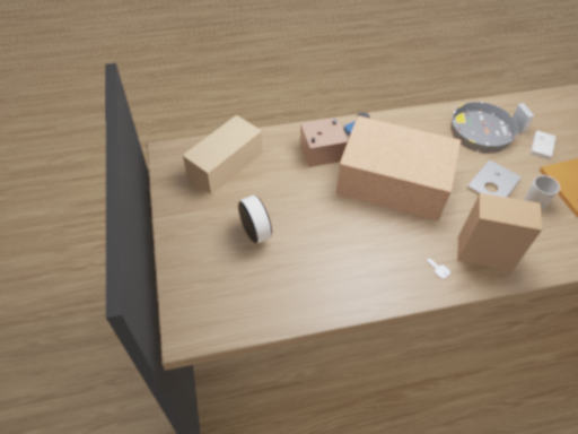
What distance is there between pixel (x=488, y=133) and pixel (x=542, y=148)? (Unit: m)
around 0.116 m
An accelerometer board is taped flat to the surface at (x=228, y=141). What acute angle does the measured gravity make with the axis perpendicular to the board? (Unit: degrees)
around 0°
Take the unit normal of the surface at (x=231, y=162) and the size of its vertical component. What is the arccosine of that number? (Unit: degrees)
around 89°
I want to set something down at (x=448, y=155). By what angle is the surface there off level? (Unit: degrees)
around 0°
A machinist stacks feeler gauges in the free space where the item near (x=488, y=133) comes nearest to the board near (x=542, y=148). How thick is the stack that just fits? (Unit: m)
around 0.043 m
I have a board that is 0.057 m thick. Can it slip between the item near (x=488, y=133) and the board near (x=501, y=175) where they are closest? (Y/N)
N
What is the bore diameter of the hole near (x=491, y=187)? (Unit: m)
around 0.029 m
